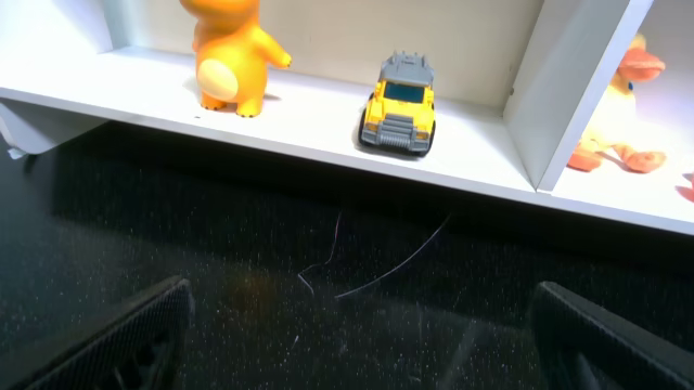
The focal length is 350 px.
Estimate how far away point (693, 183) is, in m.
0.324
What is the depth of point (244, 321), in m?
0.265
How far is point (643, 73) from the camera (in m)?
0.300
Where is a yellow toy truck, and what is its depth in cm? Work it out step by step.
Pixel: (398, 119)
Endpoints: (370, 96), (433, 108)
Apparent size = sqrt((433 - 370)^2 + (108 - 96)^2) = 64 px
True size: about 5.3 cm
Distance from the camera = focal length * true size / apparent size = 350 * 5.3 / 64 = 29.0 cm
